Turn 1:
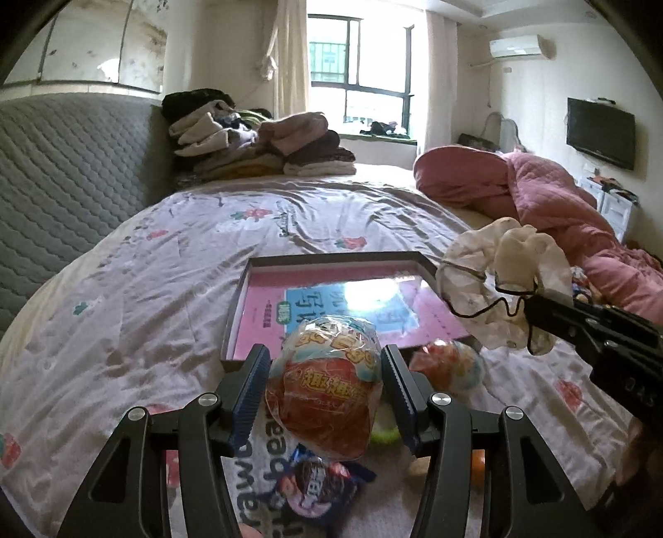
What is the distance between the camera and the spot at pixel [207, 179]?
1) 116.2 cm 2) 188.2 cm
1) 116.2 cm

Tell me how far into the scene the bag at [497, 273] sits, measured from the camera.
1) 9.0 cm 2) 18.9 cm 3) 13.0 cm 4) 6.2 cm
3) 13.0 cm

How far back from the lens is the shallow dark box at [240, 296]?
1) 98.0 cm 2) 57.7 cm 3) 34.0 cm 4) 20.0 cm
3) 34.0 cm

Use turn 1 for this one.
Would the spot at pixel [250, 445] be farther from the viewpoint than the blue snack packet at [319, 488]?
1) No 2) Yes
2) Yes

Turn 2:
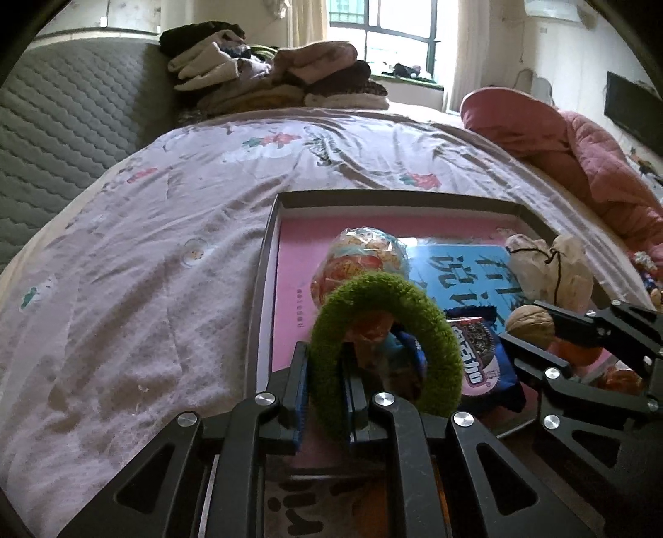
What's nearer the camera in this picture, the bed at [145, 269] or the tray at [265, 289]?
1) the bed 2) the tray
2) the tray

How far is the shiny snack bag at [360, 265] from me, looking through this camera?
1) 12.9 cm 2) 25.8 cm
1) 12.9 cm

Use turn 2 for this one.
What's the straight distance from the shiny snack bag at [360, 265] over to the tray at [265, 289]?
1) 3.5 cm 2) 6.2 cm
2) 6.2 cm

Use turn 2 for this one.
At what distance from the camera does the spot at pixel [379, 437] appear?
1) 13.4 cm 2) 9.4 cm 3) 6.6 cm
3) 6.6 cm

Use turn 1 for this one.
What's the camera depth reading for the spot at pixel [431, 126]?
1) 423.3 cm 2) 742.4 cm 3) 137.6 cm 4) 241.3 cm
4) 241.3 cm

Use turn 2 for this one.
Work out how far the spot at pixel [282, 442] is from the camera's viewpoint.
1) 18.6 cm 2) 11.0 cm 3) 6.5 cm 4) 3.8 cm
3) 6.5 cm

